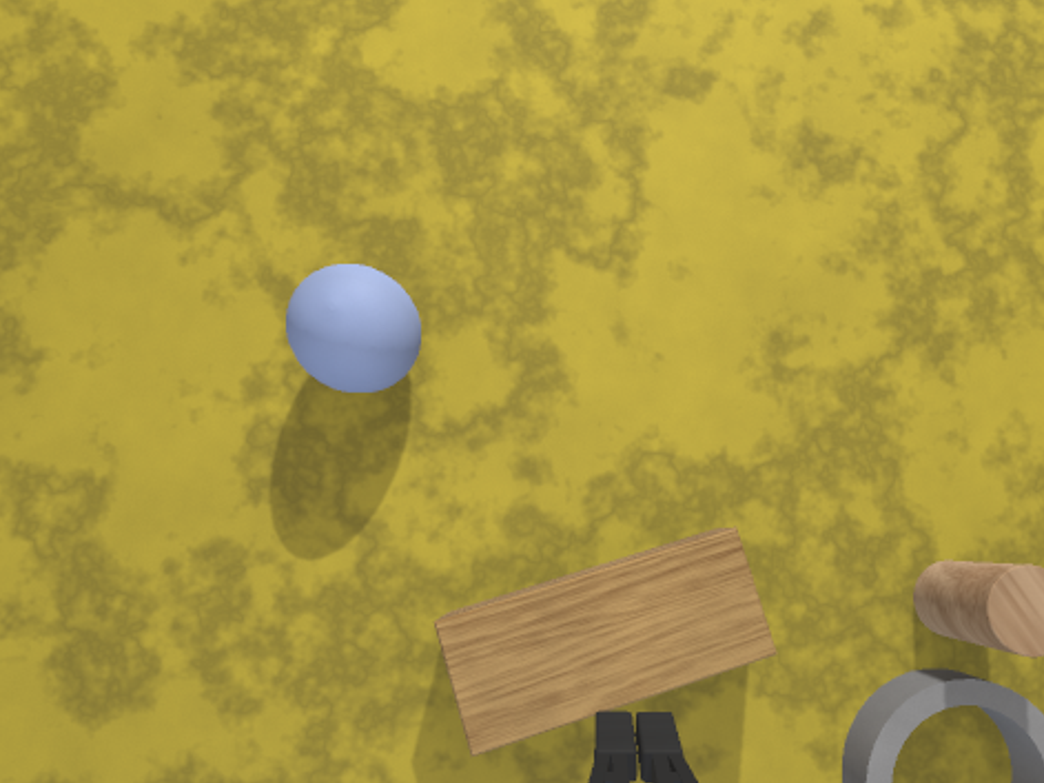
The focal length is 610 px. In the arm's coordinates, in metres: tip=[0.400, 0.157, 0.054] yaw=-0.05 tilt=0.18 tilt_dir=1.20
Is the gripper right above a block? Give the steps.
Block: pixel (601, 637)
Spot straight below the gripper: (603, 647)
Gap right in the picture ≈ -0.001 m
Gap up in the picture ≈ 0.004 m
Picture right, in the arm's axes = (cos(yaw), sin(yaw)) = (cos(-0.05), sin(-0.05)) = (0.999, -0.050)
Picture up, in the arm's axes = (-sin(yaw), cos(yaw)) = (0.050, 0.999)
Move = gap right × picture right + gap up × picture up = -0.001 × (0.999, -0.050) + 0.004 × (0.050, 0.999) = (-0.001, 0.004) m
Target = tip + move = (0.400, 0.157) + (-0.001, 0.004) = (0.399, 0.161) m
Length of the move = √((-0.001)² + 0.004²) = 0.004 m
Lined up (within 0.02 m)? 0.004 < 0.02, so yes
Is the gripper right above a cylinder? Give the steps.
Cylinder: pixel (996, 606)
Spot straight below the gripper: (603, 647)
Gap right in the picture ≈ 0.164 m
Gap up in the picture ≈ 0.018 m
Picture right, in the arm's axes = (cos(yaw), sin(yaw)) = (cos(-0.05), sin(-0.05)) = (0.999, -0.050)
Picture up, in the arm's axes = (-sin(yaw), cos(yaw)) = (0.050, 0.999)
Move = gap right × picture right + gap up × picture up = 0.164 × (0.999, -0.050) + 0.018 × (0.050, 0.999) = (0.165, 0.010) m
Target = tip + move = (0.400, 0.157) + (0.165, 0.010) = (0.565, 0.167) m
Length of the move = √(0.165² + 0.010²) = 0.165 m
Lined up (within 0.02 m)? 0.165 ≥ 0.02, so no
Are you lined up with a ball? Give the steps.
Ball: pixel (353, 329)
Spot straight below the gripper: (603, 647)
Gap right in the picture ≈ -0.105 m
Gap up in the picture ≈ 0.131 m
Picture right, in the arm's axes = (cos(yaw), sin(yaw)) = (cos(-0.05), sin(-0.05)) = (0.999, -0.050)
Picture up, in the arm's axes = (-sin(yaw), cos(yaw)) = (0.050, 0.999)
Move = gap right × picture right + gap up × picture up = -0.105 × (0.999, -0.050) + 0.131 × (0.050, 0.999) = (-0.098, 0.136) m
Target = tip + move = (0.400, 0.157) + (-0.098, 0.136) = (0.302, 0.293) m
Length of the move = √((-0.098)² + 0.136²) = 0.168 m
Lined up (within 0.02 m)? 0.168 ≥ 0.02, so no
